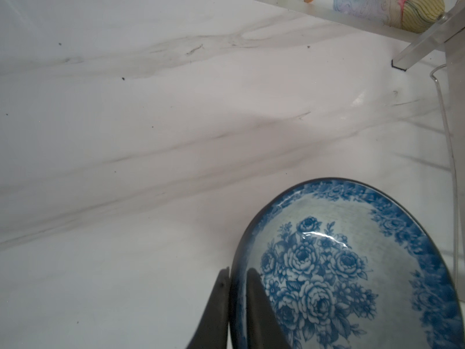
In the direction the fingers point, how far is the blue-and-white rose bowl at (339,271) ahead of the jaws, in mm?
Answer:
31 mm
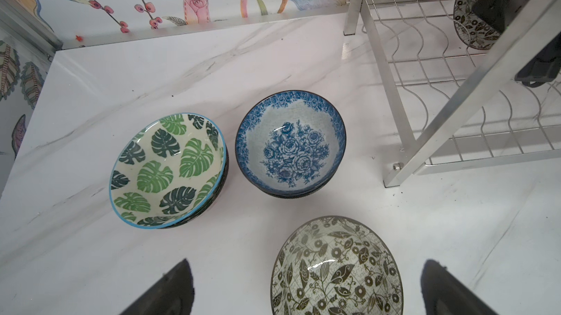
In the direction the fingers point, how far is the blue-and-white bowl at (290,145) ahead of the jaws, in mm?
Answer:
197 mm
